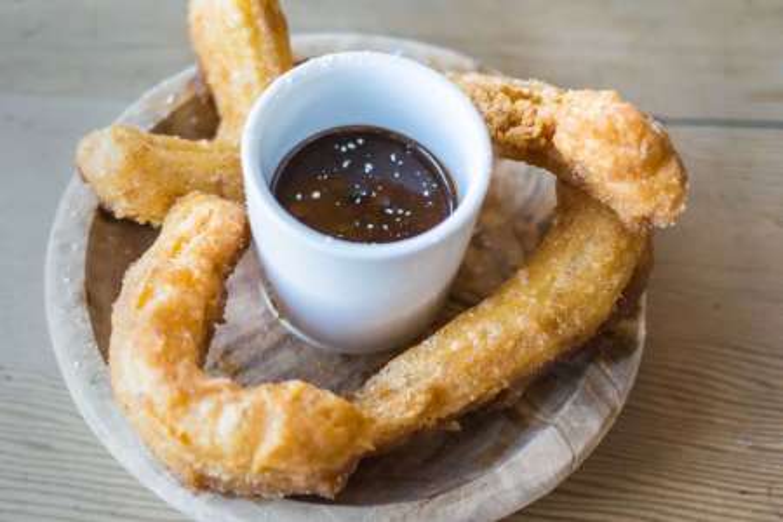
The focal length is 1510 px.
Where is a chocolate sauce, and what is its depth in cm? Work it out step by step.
Position in the image: (364, 185)
Endpoints: (275, 176), (455, 195)
Span in pixels = √((455 - 275)² + (195 - 176)²) = 181 px
Physical span ≈ 5.0 cm
Distance from the camera = focal length · physical span / span in pixels = 1510 · 5.0 / 181 = 41.7 cm
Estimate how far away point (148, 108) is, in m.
0.46
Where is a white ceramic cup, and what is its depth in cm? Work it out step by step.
Position in the image: (350, 268)
Endpoints: (354, 352), (371, 53)
Span in pixels = √((371 - 354)² + (352 - 53)²) = 299 px
Physical span ≈ 8.2 cm
Distance from the camera = focal length · physical span / span in pixels = 1510 · 8.2 / 299 = 41.4 cm
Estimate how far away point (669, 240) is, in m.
0.51
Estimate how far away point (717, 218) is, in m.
0.52
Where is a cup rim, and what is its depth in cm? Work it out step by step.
Position in the image: (347, 246)
Endpoints: (242, 143), (488, 185)
Span in pixels = √((488 - 242)² + (185 - 143)²) = 250 px
Physical span ≈ 6.4 cm
Distance from the camera = focal length · physical span / span in pixels = 1510 · 6.4 / 250 = 38.7 cm
